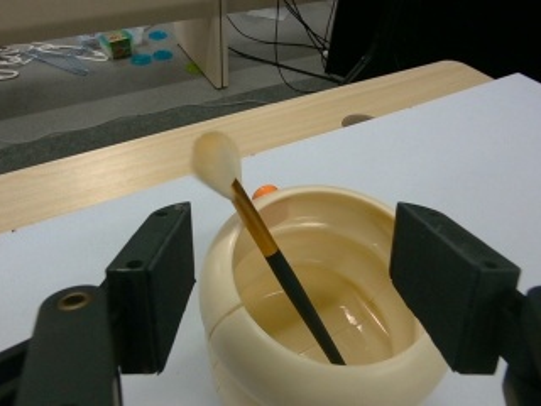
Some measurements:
The distance between the lens and the cream pot at (403, 381) is 11.8 centimeters.
The depth at pixel (110, 210) is 28.8 centimeters.
A straight line from pixel (24, 107) to the cream pot at (403, 381) would be 188.0 centimeters long.
